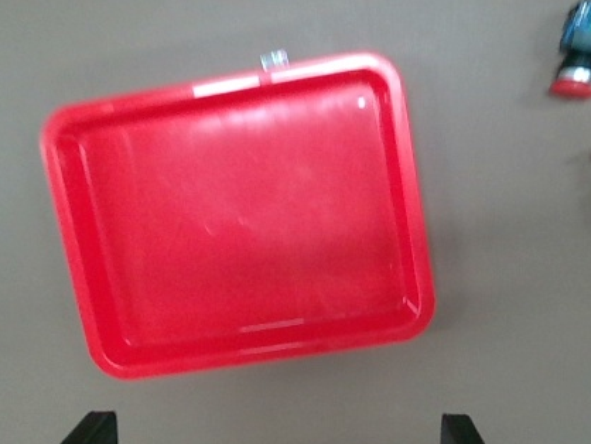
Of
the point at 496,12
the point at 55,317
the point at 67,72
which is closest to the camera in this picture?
the point at 496,12

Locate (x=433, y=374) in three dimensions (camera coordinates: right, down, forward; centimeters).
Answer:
(13.6, 15.0, 53.7)

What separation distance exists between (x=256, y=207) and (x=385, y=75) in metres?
0.17

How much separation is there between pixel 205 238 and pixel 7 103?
0.751 feet

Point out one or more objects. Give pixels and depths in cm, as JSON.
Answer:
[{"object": "red tray", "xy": [242, 212], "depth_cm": 52.6}]

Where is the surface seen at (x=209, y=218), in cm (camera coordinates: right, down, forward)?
(-8.2, -0.3, 53.0)

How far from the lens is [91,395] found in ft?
1.87

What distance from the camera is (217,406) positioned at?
1.838 ft

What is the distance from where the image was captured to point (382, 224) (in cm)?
51.7

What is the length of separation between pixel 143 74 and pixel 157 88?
0.02 meters

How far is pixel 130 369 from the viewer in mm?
532

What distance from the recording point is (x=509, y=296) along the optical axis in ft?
1.70

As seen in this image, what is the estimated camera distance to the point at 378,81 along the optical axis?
1.582 ft

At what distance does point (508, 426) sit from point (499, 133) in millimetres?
290

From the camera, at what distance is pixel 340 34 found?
497mm

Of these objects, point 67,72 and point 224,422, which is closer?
point 67,72

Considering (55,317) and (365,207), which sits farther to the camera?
(55,317)

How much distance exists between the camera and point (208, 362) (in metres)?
0.53
